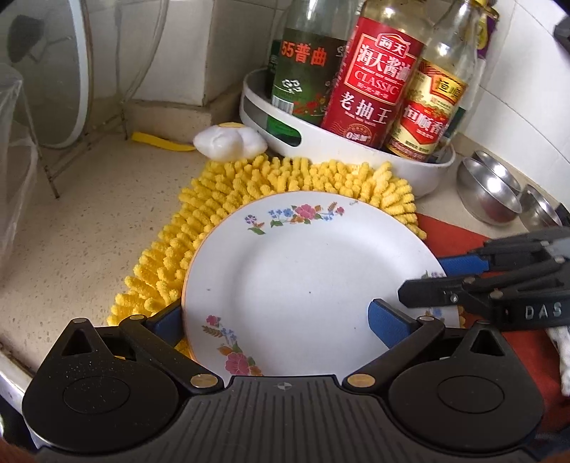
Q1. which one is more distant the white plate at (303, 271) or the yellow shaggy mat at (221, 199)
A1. The yellow shaggy mat

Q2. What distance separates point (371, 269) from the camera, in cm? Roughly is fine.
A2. 17 cm

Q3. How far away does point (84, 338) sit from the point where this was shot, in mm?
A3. 71 mm

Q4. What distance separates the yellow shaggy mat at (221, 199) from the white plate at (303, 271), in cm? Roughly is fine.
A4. 8 cm

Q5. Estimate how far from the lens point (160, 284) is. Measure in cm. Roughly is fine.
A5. 13 cm

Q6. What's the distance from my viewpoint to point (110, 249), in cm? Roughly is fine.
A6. 16 cm

